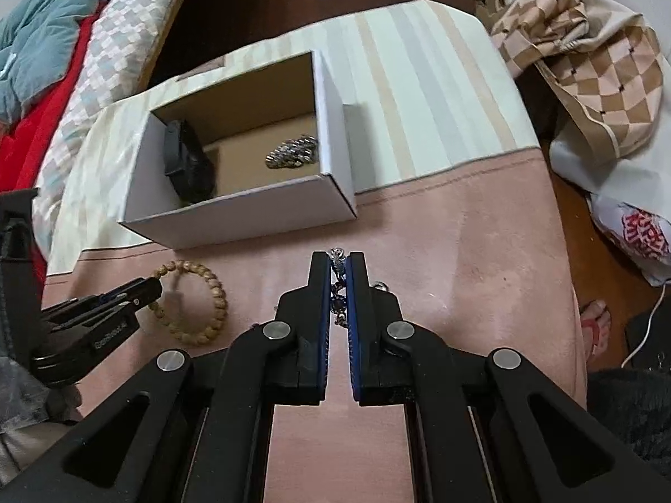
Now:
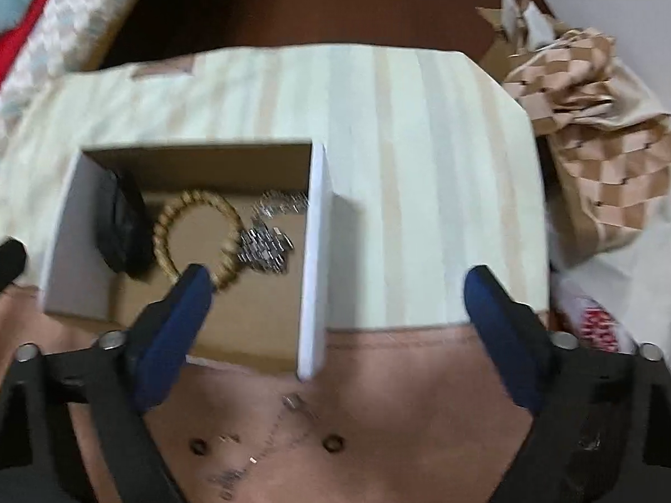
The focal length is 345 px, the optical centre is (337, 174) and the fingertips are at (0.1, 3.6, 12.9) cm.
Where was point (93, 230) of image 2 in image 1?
[163, 170]
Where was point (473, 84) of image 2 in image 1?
[429, 10]
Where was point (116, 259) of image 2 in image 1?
[183, 182]
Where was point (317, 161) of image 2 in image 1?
[318, 63]
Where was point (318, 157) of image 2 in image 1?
[318, 61]
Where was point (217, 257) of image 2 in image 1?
[262, 167]
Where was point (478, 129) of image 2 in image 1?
[439, 34]
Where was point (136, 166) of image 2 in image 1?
[194, 118]
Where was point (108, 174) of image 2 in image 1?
[172, 123]
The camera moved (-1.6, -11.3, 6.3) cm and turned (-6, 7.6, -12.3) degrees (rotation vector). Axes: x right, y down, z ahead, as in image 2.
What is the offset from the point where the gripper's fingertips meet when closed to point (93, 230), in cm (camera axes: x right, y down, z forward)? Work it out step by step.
Match in image 1: (163, 170)
Lens distortion: too large to triangulate
Depth by eye ≈ 20.2 cm
Right of the camera ≈ -17.8 cm
Down from the camera ≈ 4.1 cm
From the fingertips = (right, down, depth) - fingertips = (-17.8, 4.1, 20.2) - (0.1, 3.6, 12.9) = (-17.9, 0.5, 7.3) cm
If I closed now, would that point be between the fingertips? no
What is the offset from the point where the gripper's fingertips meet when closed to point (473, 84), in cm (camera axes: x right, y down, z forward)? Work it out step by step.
Match in image 1: (429, 10)
Lens distortion: too large to triangulate
Depth by eye ≈ 26.0 cm
Right of the camera ≈ 11.1 cm
Down from the camera ≈ -7.3 cm
From the fingertips = (right, down, depth) - fingertips = (11.1, -7.3, 26.0) - (0.1, 3.6, 12.9) = (11.0, -10.9, 13.1) cm
If I closed now, would that point be between the fingertips? no
